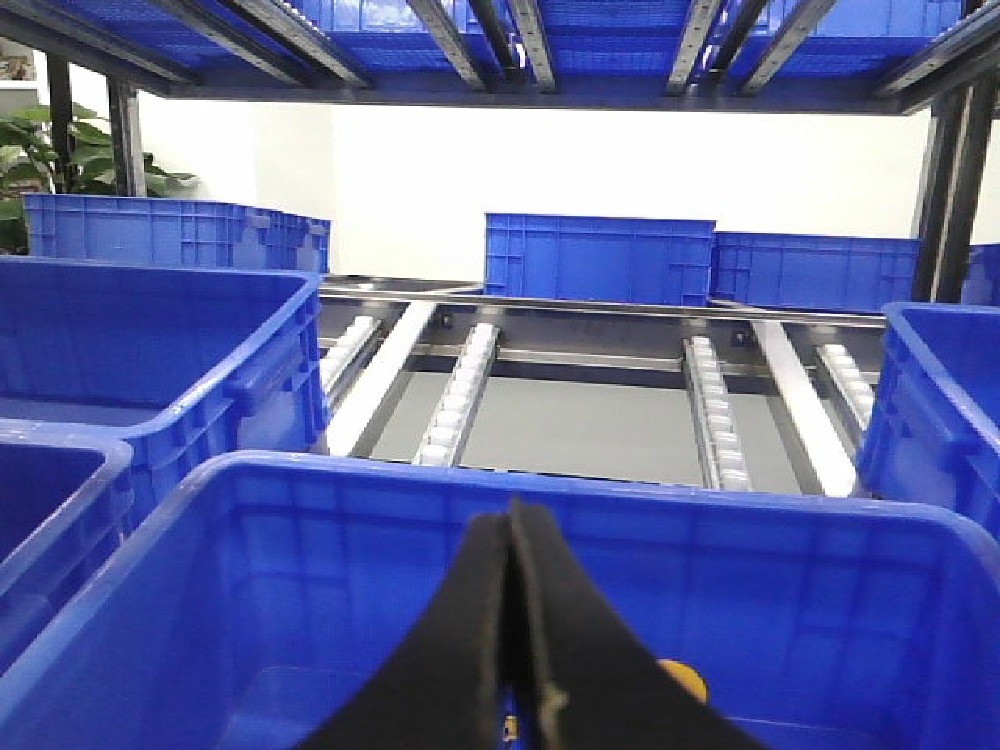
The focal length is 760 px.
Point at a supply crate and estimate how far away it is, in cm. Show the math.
Position in the image: (653, 261)
Opposite edges: (486, 254), (710, 263)
Apparent span = √((710 - 486)² + (263 - 254)²) = 224 px
True span ≈ 39.5 cm
Depth = focal length · true span / apparent span = 760 · 39.5 / 224 = 134.0 cm
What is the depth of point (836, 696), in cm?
45.2
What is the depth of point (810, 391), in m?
0.841
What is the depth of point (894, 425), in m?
0.645
